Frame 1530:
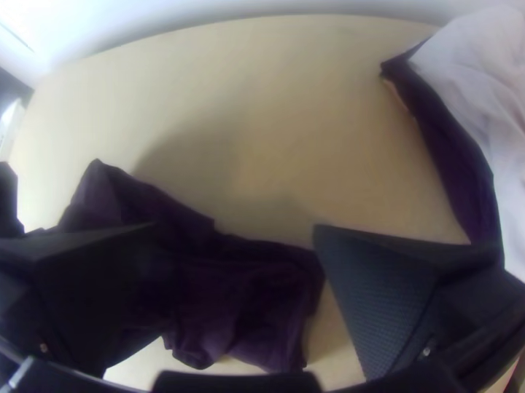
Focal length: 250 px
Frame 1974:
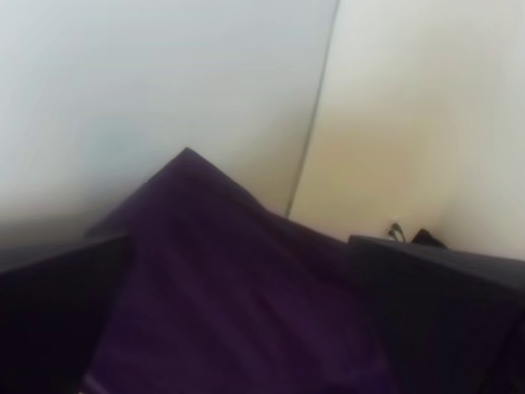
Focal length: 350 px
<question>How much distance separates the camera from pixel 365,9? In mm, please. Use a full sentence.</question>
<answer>Pixel 365,9 appears at a camera distance of 565 mm.</answer>
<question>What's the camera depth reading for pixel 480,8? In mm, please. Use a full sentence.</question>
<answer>Pixel 480,8 is at a depth of 745 mm.</answer>
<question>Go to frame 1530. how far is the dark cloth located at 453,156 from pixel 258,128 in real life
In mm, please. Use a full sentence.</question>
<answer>Measured point to point, pixel 258,128 and the dark cloth located at 453,156 are 212 mm apart.</answer>
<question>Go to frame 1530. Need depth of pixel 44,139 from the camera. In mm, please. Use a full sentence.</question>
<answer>Measured from the camera, pixel 44,139 is 403 mm away.</answer>
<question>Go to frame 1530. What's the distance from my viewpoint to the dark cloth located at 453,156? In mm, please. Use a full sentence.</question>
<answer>Seen from the camera, the dark cloth located at 453,156 lies at a depth of 181 mm.</answer>
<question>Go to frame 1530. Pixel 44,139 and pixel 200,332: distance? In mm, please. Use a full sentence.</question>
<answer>The vector from pixel 44,139 to pixel 200,332 has a length of 557 mm.</answer>
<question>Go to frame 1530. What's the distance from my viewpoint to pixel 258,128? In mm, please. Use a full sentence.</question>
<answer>Pixel 258,128 appears at a camera distance of 279 mm.</answer>
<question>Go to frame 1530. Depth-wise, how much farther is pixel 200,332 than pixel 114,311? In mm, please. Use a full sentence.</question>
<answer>The extra depth of pixel 200,332 over pixel 114,311 is 104 mm.</answer>
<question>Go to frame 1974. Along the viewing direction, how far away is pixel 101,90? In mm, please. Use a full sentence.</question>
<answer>As far as I can tell, pixel 101,90 is 463 mm from the camera.</answer>
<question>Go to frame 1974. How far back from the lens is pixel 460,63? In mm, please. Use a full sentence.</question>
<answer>Pixel 460,63 is at a depth of 836 mm.</answer>
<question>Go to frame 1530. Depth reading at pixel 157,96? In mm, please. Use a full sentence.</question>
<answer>As far as I can tell, pixel 157,96 is 329 mm from the camera.</answer>
